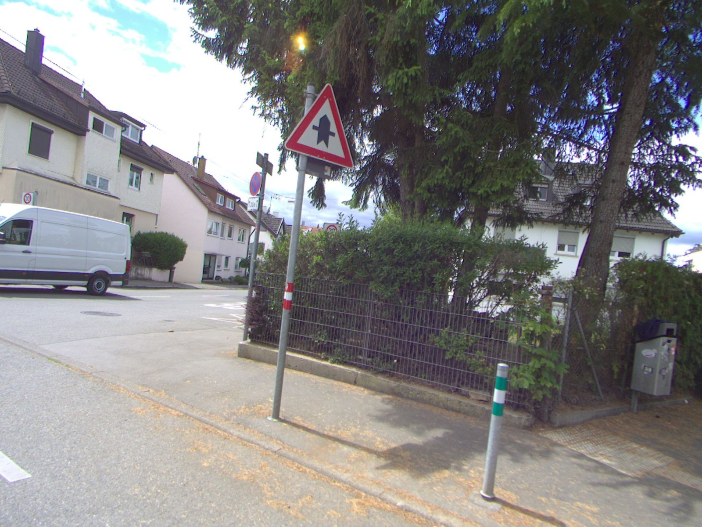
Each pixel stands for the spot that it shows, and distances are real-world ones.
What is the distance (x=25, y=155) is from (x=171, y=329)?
51.6 ft

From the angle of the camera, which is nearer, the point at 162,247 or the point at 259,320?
the point at 259,320

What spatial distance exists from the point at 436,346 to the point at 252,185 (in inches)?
173

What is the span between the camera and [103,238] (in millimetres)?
14805

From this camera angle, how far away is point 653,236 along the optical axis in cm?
2512

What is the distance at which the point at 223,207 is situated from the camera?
39.5 m

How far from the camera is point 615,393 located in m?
5.33

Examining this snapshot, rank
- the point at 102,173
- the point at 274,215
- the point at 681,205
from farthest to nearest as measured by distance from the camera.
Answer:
1. the point at 274,215
2. the point at 102,173
3. the point at 681,205

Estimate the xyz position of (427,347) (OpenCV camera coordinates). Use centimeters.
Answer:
(93, 97, 521)

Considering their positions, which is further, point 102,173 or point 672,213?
point 102,173

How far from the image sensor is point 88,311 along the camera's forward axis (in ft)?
34.2

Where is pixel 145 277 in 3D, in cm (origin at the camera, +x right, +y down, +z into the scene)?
(-1215, 79, 2569)

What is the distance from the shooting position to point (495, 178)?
552cm

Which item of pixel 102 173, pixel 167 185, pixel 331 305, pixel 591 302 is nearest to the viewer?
pixel 591 302

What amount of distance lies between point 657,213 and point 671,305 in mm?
3011

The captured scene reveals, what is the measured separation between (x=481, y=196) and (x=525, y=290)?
4.84ft

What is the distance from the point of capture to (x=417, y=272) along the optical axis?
17.0ft

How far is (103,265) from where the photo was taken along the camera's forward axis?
48.5ft

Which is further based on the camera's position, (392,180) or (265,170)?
(392,180)

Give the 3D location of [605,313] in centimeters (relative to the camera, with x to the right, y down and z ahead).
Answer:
(302, 57, 510)

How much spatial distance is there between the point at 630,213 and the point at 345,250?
19.1ft

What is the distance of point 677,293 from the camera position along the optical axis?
578 centimetres

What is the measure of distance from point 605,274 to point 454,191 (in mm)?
2425
